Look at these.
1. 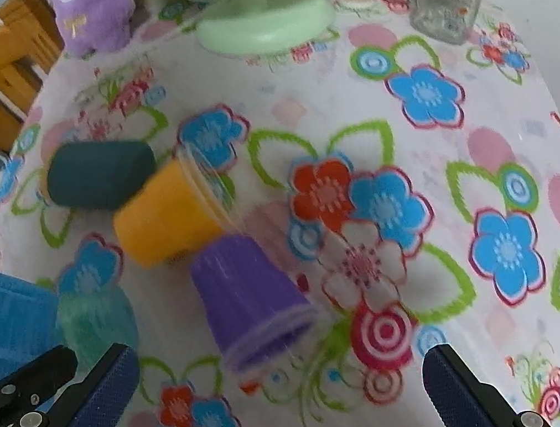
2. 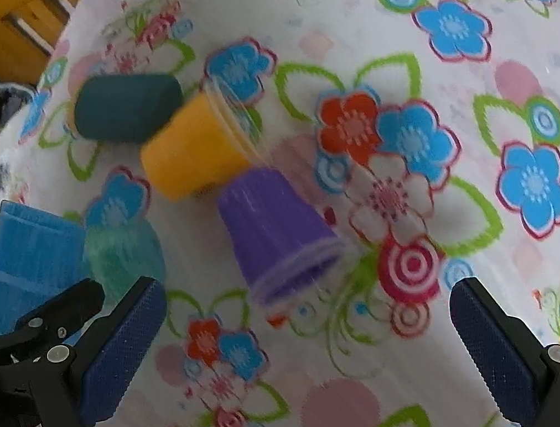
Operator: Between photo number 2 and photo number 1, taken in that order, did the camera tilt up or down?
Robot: up
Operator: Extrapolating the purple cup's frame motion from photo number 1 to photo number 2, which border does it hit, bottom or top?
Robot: top
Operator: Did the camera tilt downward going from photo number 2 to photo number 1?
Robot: no
